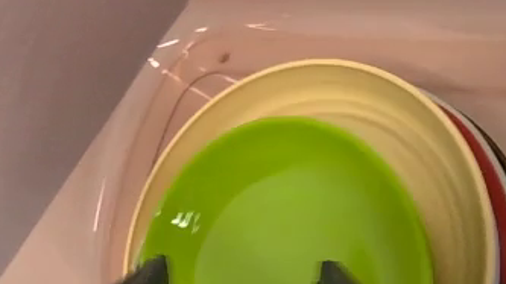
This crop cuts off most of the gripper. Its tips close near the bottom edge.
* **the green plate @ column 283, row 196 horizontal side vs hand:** Right.
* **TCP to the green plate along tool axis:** 101 millimeters.
